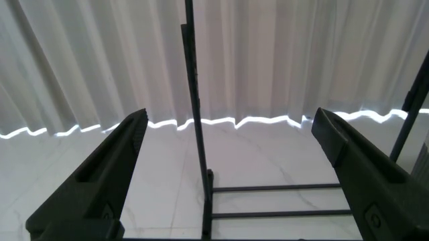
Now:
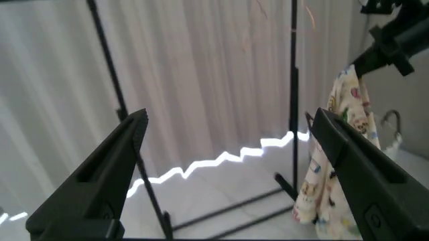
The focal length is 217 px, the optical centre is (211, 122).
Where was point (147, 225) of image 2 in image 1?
[188, 177]
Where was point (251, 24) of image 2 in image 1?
out of view
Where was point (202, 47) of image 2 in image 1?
out of view
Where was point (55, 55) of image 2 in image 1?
out of view
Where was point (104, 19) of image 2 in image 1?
out of view
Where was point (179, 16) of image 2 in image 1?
out of view
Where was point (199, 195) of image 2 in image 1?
[248, 160]
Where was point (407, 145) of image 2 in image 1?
out of view
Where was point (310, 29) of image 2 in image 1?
out of view
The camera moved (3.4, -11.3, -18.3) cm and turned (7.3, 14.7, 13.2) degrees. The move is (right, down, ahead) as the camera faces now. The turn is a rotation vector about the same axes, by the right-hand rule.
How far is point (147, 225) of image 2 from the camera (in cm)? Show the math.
In image 1: (188, 177)
Lens distortion: small
With the camera's turn undone = (188, 177) rotated by (-7.3, -14.7, -13.2) degrees = (145, 223)
Disparity in x = 145 - 147 = -2 px, too small to triangulate
Depth: about 122.4 cm
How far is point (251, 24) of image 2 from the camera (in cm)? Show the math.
In image 1: out of view, so can't triangulate
Depth: about 142.3 cm
